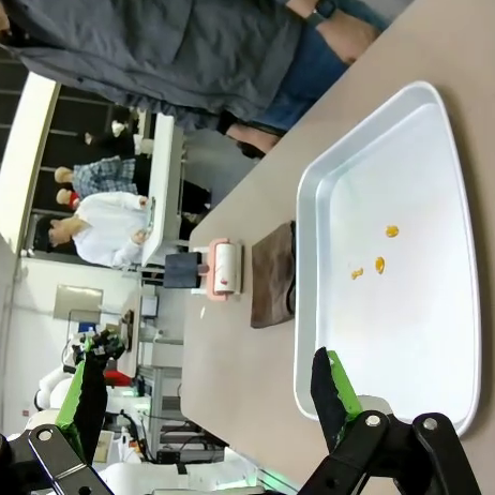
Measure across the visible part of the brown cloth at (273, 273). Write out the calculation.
Physical size ≈ 16.6 cm
Endpoints: (272, 325), (274, 231)
Apparent size = sqrt((274 - 272)^2 + (325 - 231)^2) = 94 px
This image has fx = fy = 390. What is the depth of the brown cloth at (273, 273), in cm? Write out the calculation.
Distance = focal length * physical size / apparent size = 390 * 16.6 / 94 = 68.9 cm
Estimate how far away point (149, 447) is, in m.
2.206
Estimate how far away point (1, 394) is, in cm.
498.1
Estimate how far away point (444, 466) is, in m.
0.065
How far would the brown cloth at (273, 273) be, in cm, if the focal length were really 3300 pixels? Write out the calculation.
Distance = focal length * physical size / apparent size = 3300 * 16.6 / 94 = 582.8 cm
